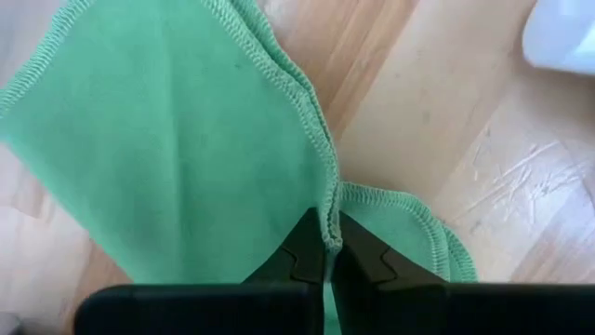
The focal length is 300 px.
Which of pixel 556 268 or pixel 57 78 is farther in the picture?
pixel 556 268

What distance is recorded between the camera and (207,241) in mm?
119

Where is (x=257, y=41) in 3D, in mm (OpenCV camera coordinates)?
(-13, -42, 97)

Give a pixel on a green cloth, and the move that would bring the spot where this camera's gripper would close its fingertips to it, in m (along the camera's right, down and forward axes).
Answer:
[186,148], offset (-0.051, -0.027, 0.000)

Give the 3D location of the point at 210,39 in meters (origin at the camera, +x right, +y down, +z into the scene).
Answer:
(-0.029, -0.043, 0.098)

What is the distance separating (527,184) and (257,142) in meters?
0.106

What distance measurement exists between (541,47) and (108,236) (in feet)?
0.552

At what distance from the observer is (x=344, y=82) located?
10.8cm

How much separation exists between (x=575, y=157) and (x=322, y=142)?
9.9 cm

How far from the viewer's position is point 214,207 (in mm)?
115

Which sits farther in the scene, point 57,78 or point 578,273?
point 578,273

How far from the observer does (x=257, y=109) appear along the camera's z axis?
0.339 feet

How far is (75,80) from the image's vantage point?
0.343 feet

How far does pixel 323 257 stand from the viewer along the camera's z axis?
0.070 metres

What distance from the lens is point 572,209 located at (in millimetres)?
120

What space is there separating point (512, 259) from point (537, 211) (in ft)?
0.077

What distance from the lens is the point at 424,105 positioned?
0.111m
